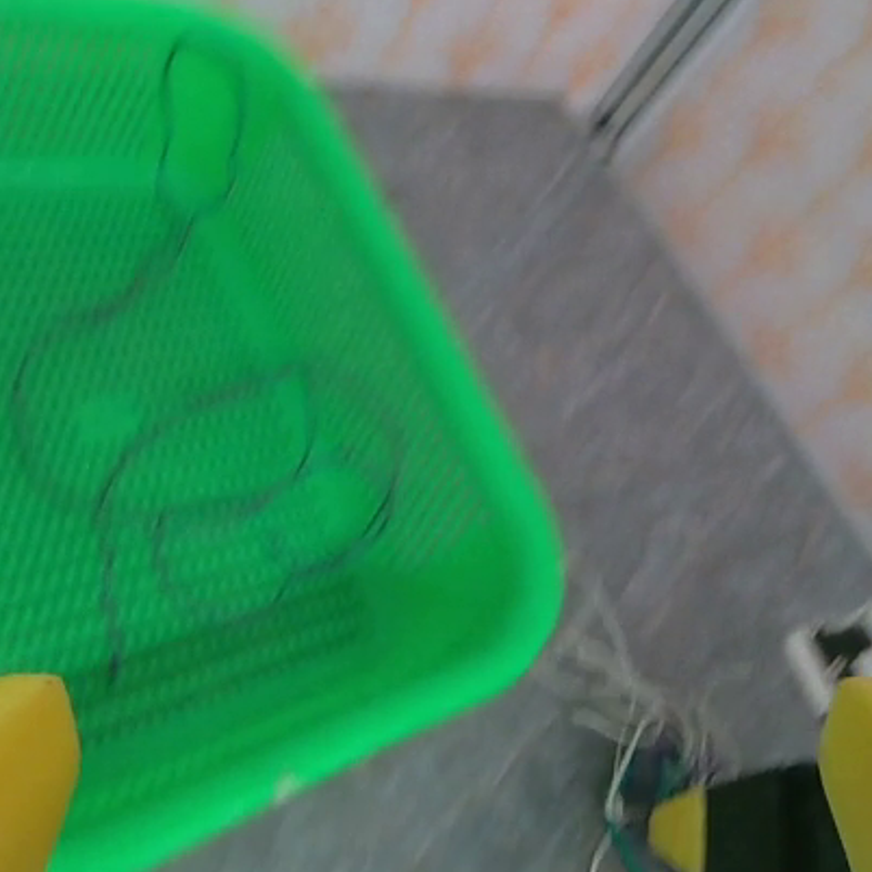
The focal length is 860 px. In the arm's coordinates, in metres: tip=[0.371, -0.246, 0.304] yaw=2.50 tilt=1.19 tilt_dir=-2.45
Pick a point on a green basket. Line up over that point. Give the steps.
Green basket: at (122, 415)
Spot straight below the gripper: below the image
Error right in the image: about -0.027 m
Error up in the image: about 0.212 m
Image right, in the arm's axes = (cos(yaw), sin(yaw)) = (cos(2.50), sin(2.50)) = (-0.801, 0.598)
Image up, in the arm's axes = (-sin(yaw), cos(yaw)) = (-0.598, -0.801)
Move = error right * image right + error up * image up = -0.027 * (-0.801, 0.598) + 0.212 * (-0.598, -0.801) = (-0.105, -0.186) m
New position = tip + move = (0.371, -0.246) + (-0.105, -0.186) = (0.266, -0.432) m
Length of the move = sqrt((-0.105)^2 + (-0.186)^2) = 0.214 m
Lined up before the move (within 0.02 m)? 0.214 >= 0.02, so no
